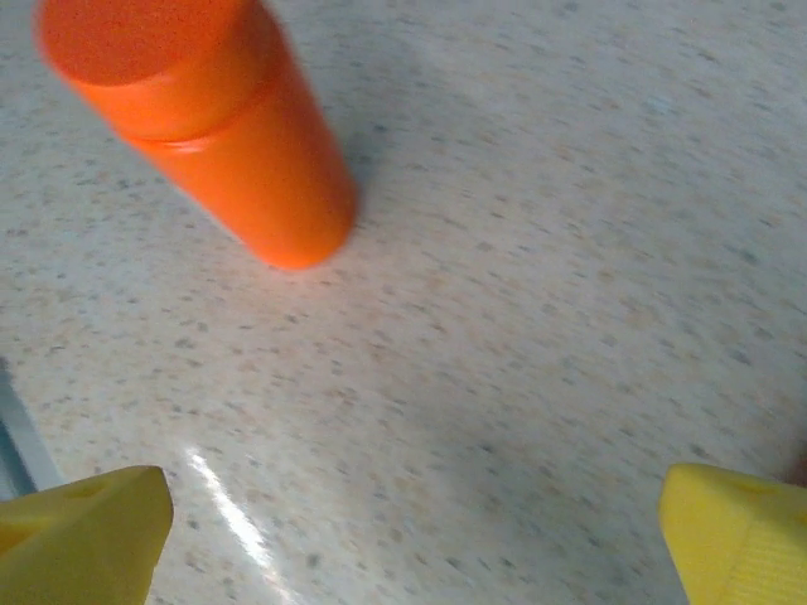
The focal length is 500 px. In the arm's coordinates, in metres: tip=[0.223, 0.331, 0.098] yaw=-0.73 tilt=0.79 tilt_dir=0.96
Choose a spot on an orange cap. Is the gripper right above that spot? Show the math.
Orange cap: pixel (164, 68)
Spot straight below the gripper: (441, 482)
Gap right in the picture ≈ -0.049 m
Gap up in the picture ≈ 0.085 m
Picture right, in the arm's axes = (cos(yaw), sin(yaw)) = (cos(-0.73), sin(-0.73)) = (0.745, -0.667)
Picture up, in the arm's axes = (-sin(yaw), cos(yaw)) = (0.667, 0.745)
Move = gap right × picture right + gap up × picture up = -0.049 × (0.745, -0.667) + 0.085 × (0.667, 0.745) = (0.020, 0.096) m
Goal = tip + move = (0.223, 0.331) + (0.020, 0.096) = (0.243, 0.427) m
Length of the move = √(0.020² + 0.096²) = 0.098 m
Lined up (within 0.02 m)? 0.098 ≥ 0.02, so no
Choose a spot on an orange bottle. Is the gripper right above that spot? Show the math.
Orange bottle: pixel (197, 82)
Spot straight below the gripper: (441, 482)
Gap right in the picture ≈ -0.044 m
Gap up in the picture ≈ 0.085 m
Picture right, in the arm's axes = (cos(yaw), sin(yaw)) = (cos(-0.73), sin(-0.73)) = (0.745, -0.667)
Picture up, in the arm's axes = (-sin(yaw), cos(yaw)) = (0.667, 0.745)
Move = gap right × picture right + gap up × picture up = -0.044 × (0.745, -0.667) + 0.085 × (0.667, 0.745) = (0.024, 0.093) m
Goal = tip + move = (0.223, 0.331) + (0.024, 0.093) = (0.247, 0.424) m
Length of the move = √(0.024² + 0.093²) = 0.096 m
Lined up (within 0.02 m)? 0.096 ≥ 0.02, so no
